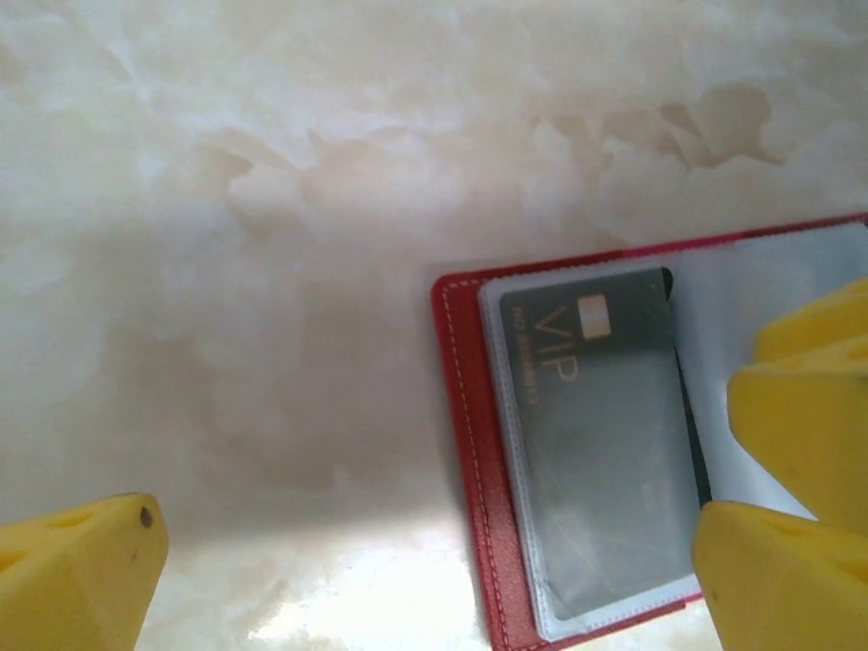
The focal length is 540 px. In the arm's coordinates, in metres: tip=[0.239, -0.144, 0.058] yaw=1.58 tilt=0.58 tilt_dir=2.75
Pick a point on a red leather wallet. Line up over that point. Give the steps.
Red leather wallet: at (510, 627)
Going straight down, the gripper lands at: (384, 473)
Offset right in the image ≈ 0.034 m
Offset up in the image ≈ -0.040 m
Image right, in the arm's axes = (cos(yaw), sin(yaw)) = (cos(1.58), sin(1.58)) = (-0.009, 1.000)
Image up, in the arm's axes = (-sin(yaw), cos(yaw)) = (-1.000, -0.009)
Move = offset right · image right + offset up · image up = 0.034 · (-0.009, 1.000) + (-0.040) · (-1.000, -0.009) = (0.040, 0.034) m
New position = tip + move = (0.239, -0.144) + (0.040, 0.034) = (0.279, -0.110) m
Distance to move = √(0.040² + 0.034²) = 0.052 m
Lined up to begin with (within 0.02 m)? 0.052 ≥ 0.02, so no
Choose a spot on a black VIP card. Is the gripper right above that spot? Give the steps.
Black VIP card: at (606, 482)
Going straight down, the gripper lands at: (384, 473)
Offset right in the image ≈ 0.059 m
Offset up in the image ≈ -0.003 m
Image right, in the arm's axes = (cos(yaw), sin(yaw)) = (cos(1.58), sin(1.58)) = (-0.009, 1.000)
Image up, in the arm's axes = (-sin(yaw), cos(yaw)) = (-1.000, -0.009)
Move = offset right · image right + offset up · image up = 0.059 · (-0.009, 1.000) + (-0.003) · (-1.000, -0.009) = (0.002, 0.059) m
New position = tip + move = (0.239, -0.144) + (0.002, 0.059) = (0.241, -0.085) m
Distance to move = √(0.002² + 0.059²) = 0.059 m
Lined up (within 0.02 m)? 0.059 ≥ 0.02, so no
